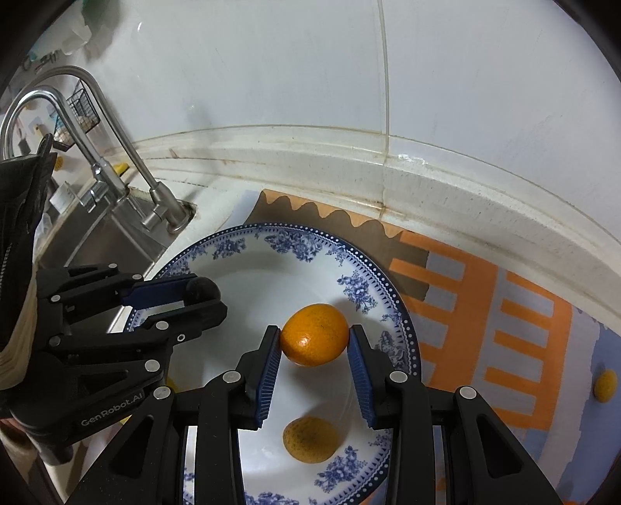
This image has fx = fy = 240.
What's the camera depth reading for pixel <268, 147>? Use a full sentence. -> From the lens, pixel <268, 147> is about 20.5 centimeters away.
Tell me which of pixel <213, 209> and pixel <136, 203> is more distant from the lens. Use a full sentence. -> Looking at pixel <213, 209> and pixel <136, 203>, the one further back is pixel <136, 203>.
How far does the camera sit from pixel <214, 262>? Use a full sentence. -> In this image, the depth of pixel <214, 262> is roughly 18.1 centimeters.
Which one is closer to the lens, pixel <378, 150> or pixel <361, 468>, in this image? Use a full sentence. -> Of pixel <361, 468> and pixel <378, 150>, the one nearer the lens is pixel <361, 468>.
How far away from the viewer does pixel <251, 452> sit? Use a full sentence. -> Measured from the camera, pixel <251, 452> is 10.6 centimeters away.
